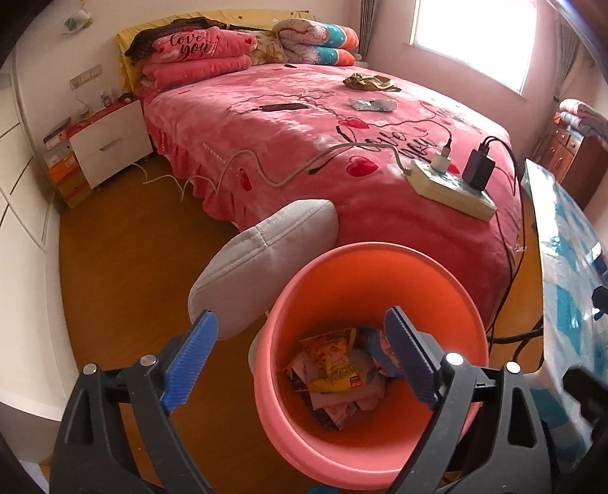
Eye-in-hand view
hey which is further back, point x=235, y=279 or point x=444, y=109
Answer in a sentence.
I think point x=444, y=109.

Find how much deeper point x=377, y=147 is than point x=436, y=170 in this image. Tell me briefly.
Estimated 0.101 m.

Camera distance of point x=329, y=108? Tell me briefly.
Approximately 0.603 m.

